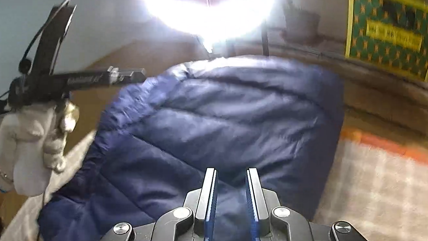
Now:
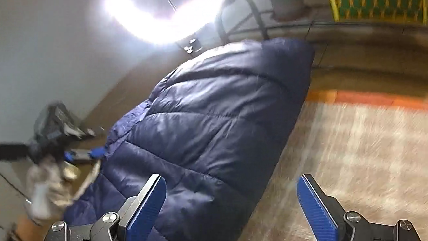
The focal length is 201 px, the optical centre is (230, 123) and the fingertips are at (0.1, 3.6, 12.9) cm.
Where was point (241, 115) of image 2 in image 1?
[303, 140]
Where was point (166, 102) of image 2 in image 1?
[197, 103]
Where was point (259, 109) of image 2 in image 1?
[317, 138]
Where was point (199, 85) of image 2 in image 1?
[246, 96]
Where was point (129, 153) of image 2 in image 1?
[151, 155]
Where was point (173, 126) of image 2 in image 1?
[216, 135]
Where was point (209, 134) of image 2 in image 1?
[270, 153]
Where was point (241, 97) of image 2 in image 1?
[300, 121]
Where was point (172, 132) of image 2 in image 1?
[216, 142]
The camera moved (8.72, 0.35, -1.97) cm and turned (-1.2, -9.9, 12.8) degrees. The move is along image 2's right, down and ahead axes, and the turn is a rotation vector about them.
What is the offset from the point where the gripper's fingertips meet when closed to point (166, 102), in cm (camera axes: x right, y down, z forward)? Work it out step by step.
Match in image 1: (197, 103)
Lens distortion: small
Corrected for the turn = (197, 103) rotated by (1.2, 9.9, -12.8) degrees = (228, 103)
Parallax in x = 228 - 166 = 62 px
Pixels from centre = 228 - 230 = -2 px
Depth = (focal length · move right - pixels from centre · move ahead) / parallax = (201 · 8.72 - (-2) · (-1.97)) / 62 = (1752.72 - 3.94) / 62 = 1748.78 / 62 = 28.2 cm
Right of the camera ≈ -9.4 cm
Down from the camera ≈ -3.1 cm
From the fingertips = (right, down, depth) - fingertips = (-9.4, -3.1, 28.2) - (0.1, 3.6, 12.9) = (-9.5, -6.7, 15.3) cm
Between the fingers? no
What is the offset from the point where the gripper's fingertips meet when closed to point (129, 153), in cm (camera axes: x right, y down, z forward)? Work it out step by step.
Match in image 1: (151, 155)
Lens distortion: too large to triangulate
Depth ≈ 25.3 cm
Right of the camera ≈ -14.1 cm
Down from the camera ≈ 4.2 cm
From the fingertips = (right, down, depth) - fingertips = (-14.1, 4.2, 25.3) - (0.1, 3.6, 12.9) = (-14.2, 0.6, 12.4) cm
Between the fingers? no
